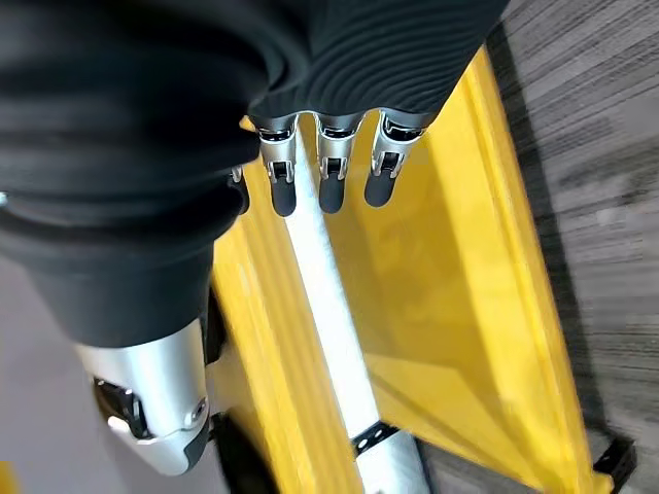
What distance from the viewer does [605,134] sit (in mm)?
420

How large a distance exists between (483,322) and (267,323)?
0.353 m

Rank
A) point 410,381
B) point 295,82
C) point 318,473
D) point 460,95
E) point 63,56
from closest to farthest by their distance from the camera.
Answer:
point 63,56
point 295,82
point 318,473
point 460,95
point 410,381

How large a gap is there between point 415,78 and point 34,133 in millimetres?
79

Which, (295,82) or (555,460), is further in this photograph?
(555,460)

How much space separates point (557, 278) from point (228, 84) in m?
0.611

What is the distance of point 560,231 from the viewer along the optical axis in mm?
492

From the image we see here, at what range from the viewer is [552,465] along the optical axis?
0.419 meters

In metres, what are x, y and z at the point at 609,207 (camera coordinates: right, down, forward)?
(0.400, -0.075, 0.438)

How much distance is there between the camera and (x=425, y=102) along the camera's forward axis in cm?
9.5

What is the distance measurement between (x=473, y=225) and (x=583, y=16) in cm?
29.6

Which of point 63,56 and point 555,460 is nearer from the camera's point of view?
point 63,56

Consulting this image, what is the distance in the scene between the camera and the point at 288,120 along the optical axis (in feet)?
0.419

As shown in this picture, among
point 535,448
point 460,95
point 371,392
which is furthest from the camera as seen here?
point 371,392

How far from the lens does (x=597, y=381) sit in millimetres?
503

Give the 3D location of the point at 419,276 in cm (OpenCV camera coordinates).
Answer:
(17.3, 2.3, 53.2)

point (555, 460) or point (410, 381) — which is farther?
point (410, 381)

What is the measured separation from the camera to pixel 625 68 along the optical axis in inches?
15.12

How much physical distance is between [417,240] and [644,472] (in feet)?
1.611

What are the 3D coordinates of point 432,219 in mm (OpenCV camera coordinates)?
(174, -63, 475)

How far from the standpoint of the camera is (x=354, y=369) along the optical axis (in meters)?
0.765

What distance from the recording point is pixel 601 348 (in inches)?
19.19

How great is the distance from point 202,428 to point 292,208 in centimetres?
11.6
